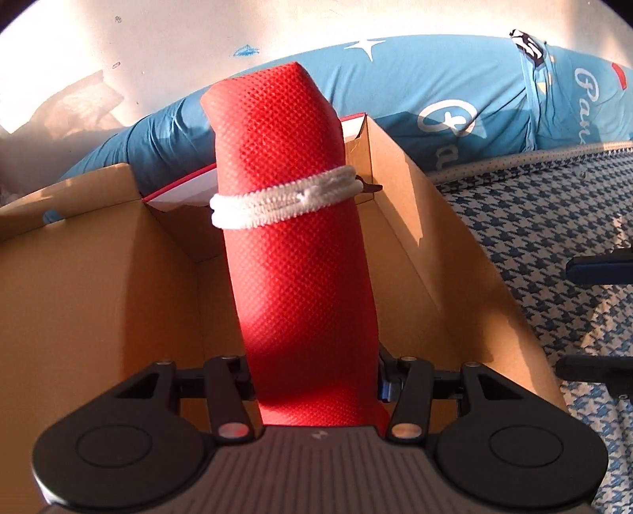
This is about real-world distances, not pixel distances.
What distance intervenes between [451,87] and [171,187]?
323 mm

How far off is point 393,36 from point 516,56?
6.91 inches

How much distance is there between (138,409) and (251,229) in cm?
5.9

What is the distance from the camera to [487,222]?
0.294 meters

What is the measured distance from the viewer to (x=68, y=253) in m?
0.190

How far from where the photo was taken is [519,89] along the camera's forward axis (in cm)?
26.5

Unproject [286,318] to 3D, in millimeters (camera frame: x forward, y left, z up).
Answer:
(83, 9, -13)

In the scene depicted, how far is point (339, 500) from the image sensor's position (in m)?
0.040

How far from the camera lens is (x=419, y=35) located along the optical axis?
9.67 inches

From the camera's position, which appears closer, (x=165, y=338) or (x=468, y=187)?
(x=165, y=338)

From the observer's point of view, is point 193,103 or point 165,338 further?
point 193,103

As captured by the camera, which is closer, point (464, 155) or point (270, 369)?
point (270, 369)

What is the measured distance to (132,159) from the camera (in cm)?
26.3

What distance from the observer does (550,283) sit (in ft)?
0.804

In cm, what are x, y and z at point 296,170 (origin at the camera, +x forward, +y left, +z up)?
(7.4, 0.6, 2.7)

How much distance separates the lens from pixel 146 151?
263 mm

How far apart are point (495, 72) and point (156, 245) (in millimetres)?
435

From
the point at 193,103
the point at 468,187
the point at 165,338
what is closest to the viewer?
the point at 165,338

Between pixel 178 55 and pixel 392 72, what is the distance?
0.252m

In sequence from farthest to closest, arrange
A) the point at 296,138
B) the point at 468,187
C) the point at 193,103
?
the point at 468,187, the point at 193,103, the point at 296,138

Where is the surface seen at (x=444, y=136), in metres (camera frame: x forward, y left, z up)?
(0.305, -0.150, 0.165)

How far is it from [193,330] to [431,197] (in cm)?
23.7

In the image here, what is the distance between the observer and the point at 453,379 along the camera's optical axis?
90mm
